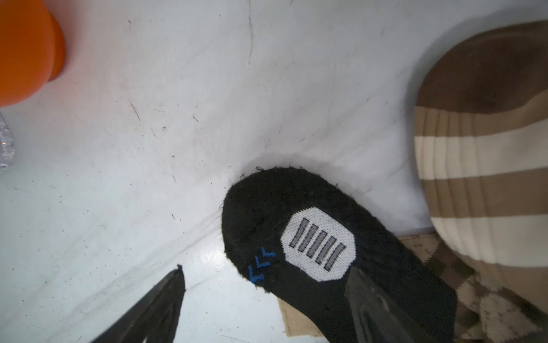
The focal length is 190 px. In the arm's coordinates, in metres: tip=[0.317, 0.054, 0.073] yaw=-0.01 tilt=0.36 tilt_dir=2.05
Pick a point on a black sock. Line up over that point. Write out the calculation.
Black sock: at (311, 237)
Spot straight below the gripper: (277, 239)
Offset right in the picture ~ 0.024 m
Offset up in the picture ~ 0.001 m
Picture right, in the arm's axes = (cos(yaw), sin(yaw)) = (cos(-0.01), sin(-0.01)) = (1.000, -0.010)
Picture up, in the arm's axes = (-sin(yaw), cos(yaw)) = (0.010, 1.000)
Move = offset right * picture right + offset up * picture up = 0.024 * (1.000, -0.010) + 0.001 * (0.010, 1.000) = (0.024, 0.001) m
Target = tip + move = (0.317, 0.054) + (0.024, 0.001) = (0.341, 0.055) m
Length of the move = sqrt(0.024**2 + 0.001**2) = 0.024 m
Lined up already (within 0.02 m)? 0.024 >= 0.02, so no
